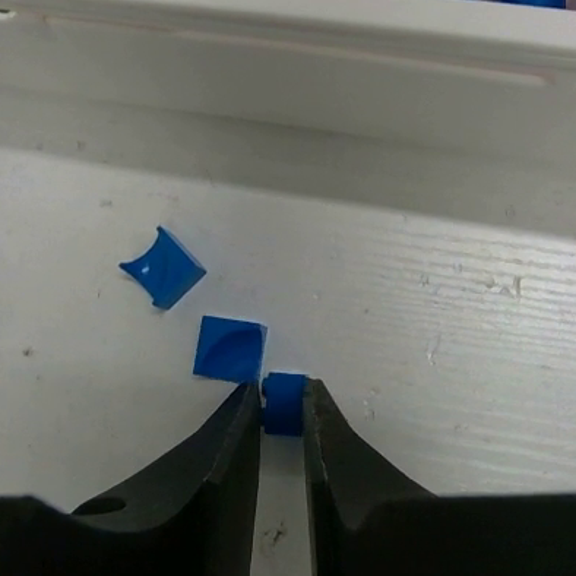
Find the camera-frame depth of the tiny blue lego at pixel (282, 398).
0.151 m
